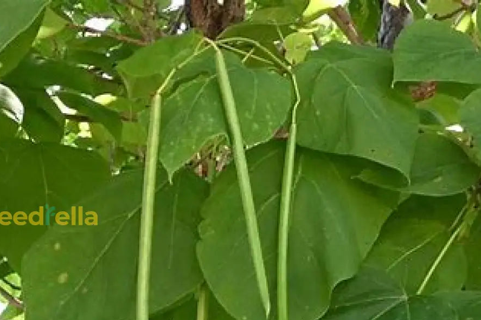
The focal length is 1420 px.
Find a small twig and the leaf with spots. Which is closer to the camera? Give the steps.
Small twig: at (108, 33), depth: about 205.7 cm
Leaf with spots: at (313, 235), depth: about 138.0 cm
Depths: 138.0 < 205.7
Closer to the camera: leaf with spots
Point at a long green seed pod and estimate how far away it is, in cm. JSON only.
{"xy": [147, 239], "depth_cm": 132.9}
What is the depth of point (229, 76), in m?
1.376
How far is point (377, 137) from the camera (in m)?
1.378
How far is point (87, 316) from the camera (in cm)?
141.7
